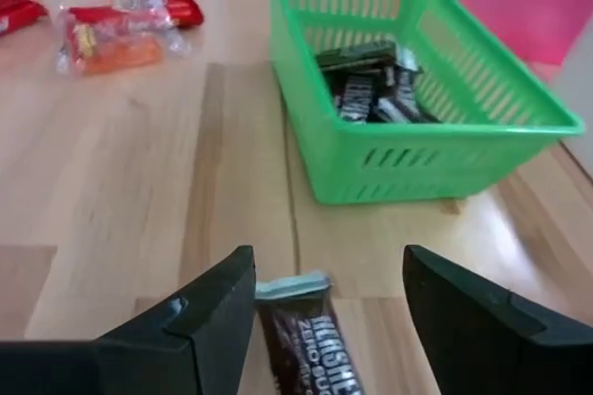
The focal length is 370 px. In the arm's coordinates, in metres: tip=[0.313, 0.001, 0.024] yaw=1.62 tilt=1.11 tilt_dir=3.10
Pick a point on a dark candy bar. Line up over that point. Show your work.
Dark candy bar: at (312, 368)
Spot straight below the gripper: (319, 309)
Offset right in the image ≈ -0.003 m
Offset up in the image ≈ -0.021 m
Image right, in the arm's axes = (cos(yaw), sin(yaw)) = (cos(1.62), sin(1.62)) = (-0.049, 0.999)
Image up, in the arm's axes = (-sin(yaw), cos(yaw)) = (-0.999, -0.049)
Move = offset right × image right + offset up × image up = -0.003 × (-0.049, 0.999) + (-0.021) × (-0.999, -0.049) = (0.021, -0.002) m
Target = tip + move = (0.313, 0.001) + (0.021, -0.002) = (0.334, -0.001) m
Distance to move = √(0.021² + (-0.002)²) = 0.021 m
Lined up before the move (within 0.02 m)? 0.021 ≥ 0.02, so no
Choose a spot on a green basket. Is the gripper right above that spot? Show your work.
Green basket: at (376, 163)
Spot straight below the gripper: (319, 309)
Offset right in the image ≈ 0.016 m
Offset up in the image ≈ 0.046 m
Image right, in the arm's axes = (cos(yaw), sin(yaw)) = (cos(1.62), sin(1.62)) = (-0.049, 0.999)
Image up, in the arm's axes = (-sin(yaw), cos(yaw)) = (-0.999, -0.049)
Move = offset right × image right + offset up × image up = 0.016 × (-0.049, 0.999) + 0.046 × (-0.999, -0.049) = (-0.047, 0.014) m
Target = tip + move = (0.313, 0.001) + (-0.047, 0.014) = (0.266, 0.015) m
Distance to move = √((-0.047)² + 0.014²) = 0.049 m
Lined up (within 0.02 m)? 0.049 ≥ 0.02, so no
